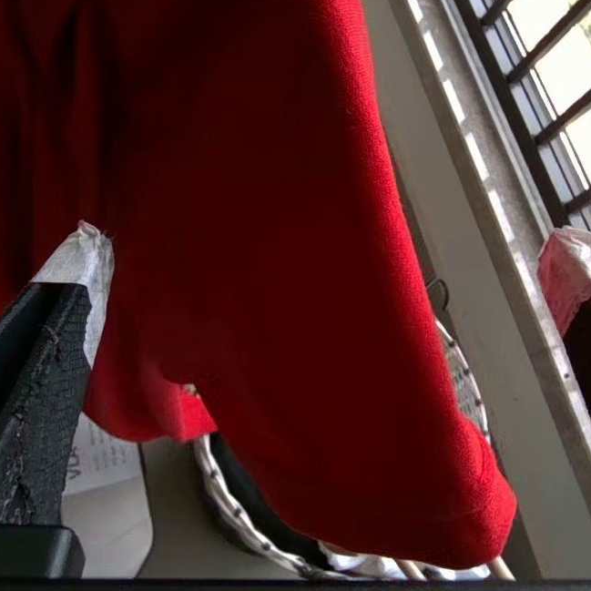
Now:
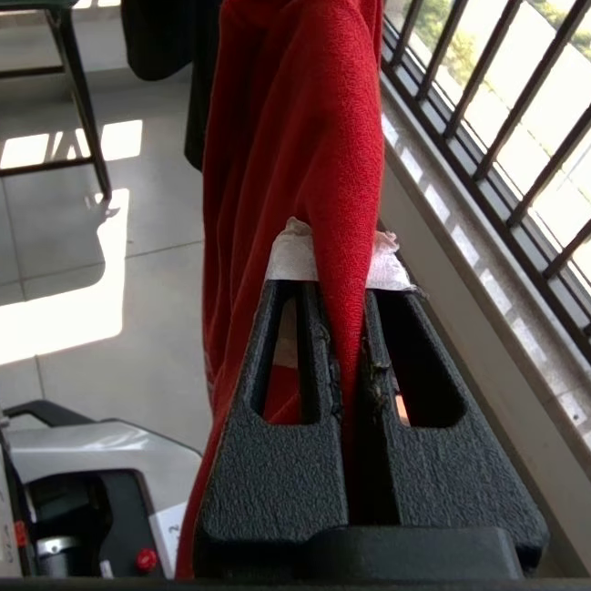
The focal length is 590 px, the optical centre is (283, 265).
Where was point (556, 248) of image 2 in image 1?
[583, 183]
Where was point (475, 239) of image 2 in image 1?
[491, 152]
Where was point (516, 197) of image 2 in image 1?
[549, 115]
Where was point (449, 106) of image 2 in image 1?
out of view
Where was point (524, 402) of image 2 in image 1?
[504, 348]
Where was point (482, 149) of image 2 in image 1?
[523, 46]
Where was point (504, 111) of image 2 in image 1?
[567, 0]
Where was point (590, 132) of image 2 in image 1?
out of view
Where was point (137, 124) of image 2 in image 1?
out of view
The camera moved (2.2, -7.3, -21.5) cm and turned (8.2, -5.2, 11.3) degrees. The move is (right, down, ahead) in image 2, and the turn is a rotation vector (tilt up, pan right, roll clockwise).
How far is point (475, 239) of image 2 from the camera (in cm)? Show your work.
Same point in image 1: (491, 152)
Lens distortion: small
Without the rotation = (491, 152) rotated by (-8.2, 5.2, -11.3) degrees = (529, 191)
Shift in x = 529 - 475 = 54 px
Pixels from centre = 529 - 283 = 246 px
Depth = (focal length × move right - pixels from centre × move ahead) / shift = (590 × 2.2 - 246 × (-21.5)) / 54 = (1298 - (-5289)) / 54 = 6587 / 54 = 122.0 cm
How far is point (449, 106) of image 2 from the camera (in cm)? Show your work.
Same point in image 1: out of view, so can't triangulate
Estimated depth ≈ 130.4 cm
